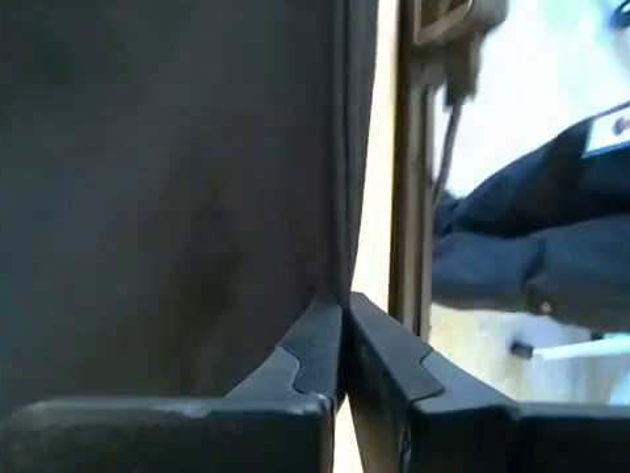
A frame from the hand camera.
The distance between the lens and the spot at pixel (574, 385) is 146 cm.
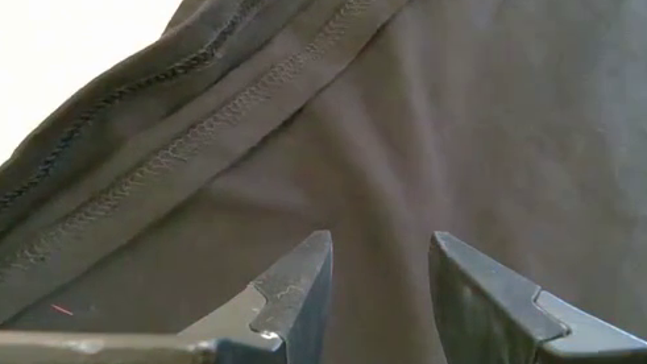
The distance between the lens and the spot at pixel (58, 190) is 15 cm.
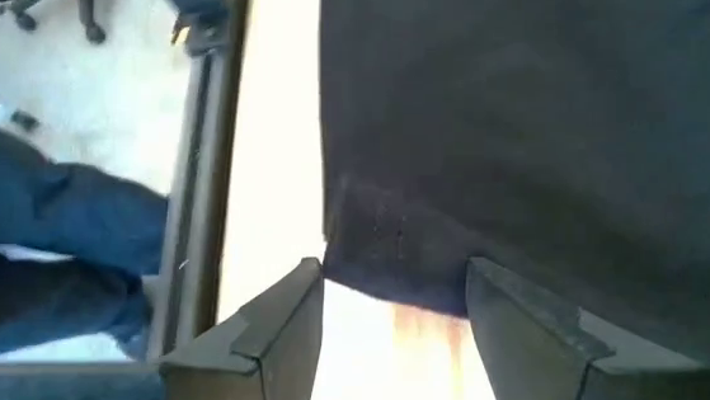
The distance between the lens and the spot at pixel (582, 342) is 6 cm.
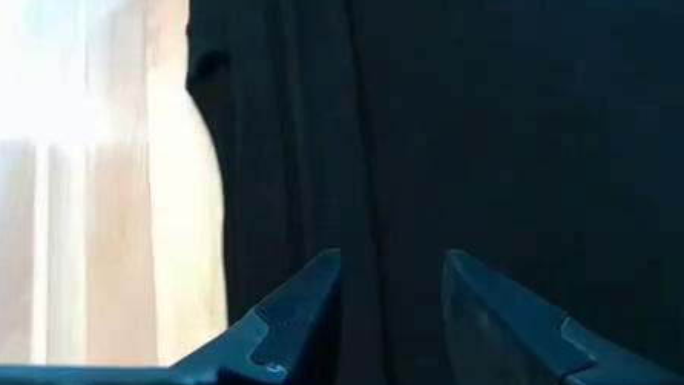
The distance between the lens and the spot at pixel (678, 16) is 11 cm.
